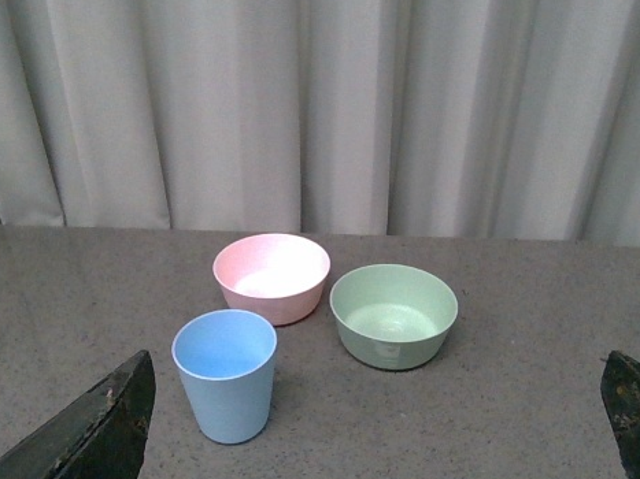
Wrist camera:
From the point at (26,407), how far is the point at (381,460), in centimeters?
30.1cm
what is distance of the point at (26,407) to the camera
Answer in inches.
18.1in
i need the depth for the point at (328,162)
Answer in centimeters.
68.1cm
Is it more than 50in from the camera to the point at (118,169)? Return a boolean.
False
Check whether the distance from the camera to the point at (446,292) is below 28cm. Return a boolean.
False
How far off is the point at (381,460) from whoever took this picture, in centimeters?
41.3cm
